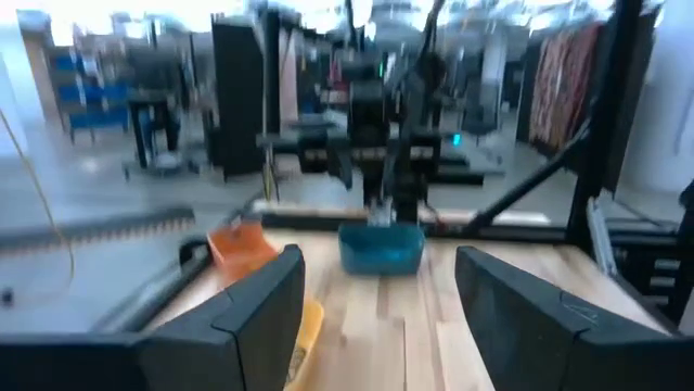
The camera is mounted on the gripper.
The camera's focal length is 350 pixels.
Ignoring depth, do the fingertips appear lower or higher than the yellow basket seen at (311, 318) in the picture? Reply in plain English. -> The fingertips are higher in the picture.
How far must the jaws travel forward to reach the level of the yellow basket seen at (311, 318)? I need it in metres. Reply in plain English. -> Moving straight along its axis, the tool tip reaches the level of the yellow basket seen at (311, 318) after 0.275 metres.
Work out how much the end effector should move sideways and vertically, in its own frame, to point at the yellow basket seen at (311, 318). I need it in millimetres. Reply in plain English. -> Aligning the claw with the yellow basket seen at (311, 318) in the gripper frame takes 61 millimetres left and 243 millimetres down.
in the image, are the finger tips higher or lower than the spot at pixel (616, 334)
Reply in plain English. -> In the image, the finger tips appear higher than the spot at pixel (616, 334).
